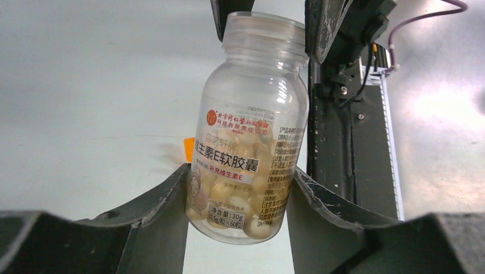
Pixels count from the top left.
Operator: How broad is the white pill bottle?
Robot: 0.047m
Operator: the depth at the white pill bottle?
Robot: 0.098m
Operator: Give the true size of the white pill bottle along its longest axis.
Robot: 0.095m
